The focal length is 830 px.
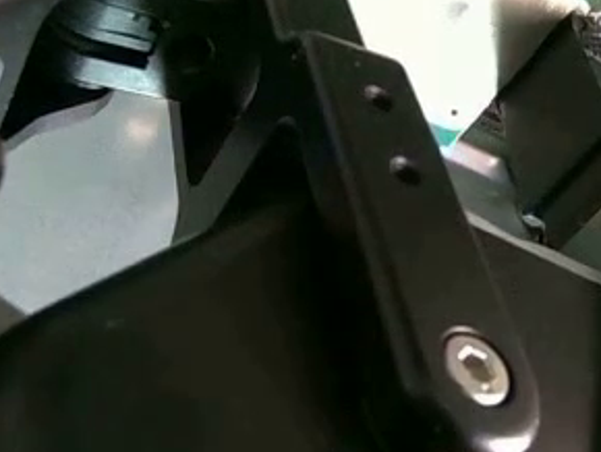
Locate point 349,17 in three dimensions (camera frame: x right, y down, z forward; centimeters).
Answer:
(0.7, -2.9, 11.2)

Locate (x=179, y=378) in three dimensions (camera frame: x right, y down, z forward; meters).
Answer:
(-0.009, 0.012, 0.067)

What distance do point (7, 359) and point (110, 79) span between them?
0.201 feet

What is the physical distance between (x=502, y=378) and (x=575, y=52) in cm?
9.9

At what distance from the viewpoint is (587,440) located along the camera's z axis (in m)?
0.08

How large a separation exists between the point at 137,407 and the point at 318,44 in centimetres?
5.0

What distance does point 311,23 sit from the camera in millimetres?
107

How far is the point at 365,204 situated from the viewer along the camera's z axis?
0.08 m

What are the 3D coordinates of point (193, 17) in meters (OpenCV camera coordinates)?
(-0.015, -0.029, 0.114)

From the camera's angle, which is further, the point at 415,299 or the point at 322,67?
the point at 322,67

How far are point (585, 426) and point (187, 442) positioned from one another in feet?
0.14

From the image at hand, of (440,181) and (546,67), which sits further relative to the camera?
(546,67)

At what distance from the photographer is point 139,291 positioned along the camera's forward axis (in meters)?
0.07

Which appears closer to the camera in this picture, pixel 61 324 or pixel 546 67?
pixel 61 324

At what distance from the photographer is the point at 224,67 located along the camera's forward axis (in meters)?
0.12

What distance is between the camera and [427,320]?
7.1 centimetres

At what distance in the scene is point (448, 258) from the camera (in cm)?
7.8

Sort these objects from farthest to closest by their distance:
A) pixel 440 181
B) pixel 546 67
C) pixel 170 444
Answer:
1. pixel 546 67
2. pixel 440 181
3. pixel 170 444

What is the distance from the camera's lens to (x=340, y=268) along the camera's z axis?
7.9 centimetres

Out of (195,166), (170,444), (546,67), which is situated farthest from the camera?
(546,67)

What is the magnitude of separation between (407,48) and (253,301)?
0.292 feet

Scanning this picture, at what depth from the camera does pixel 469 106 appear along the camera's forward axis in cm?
16.2
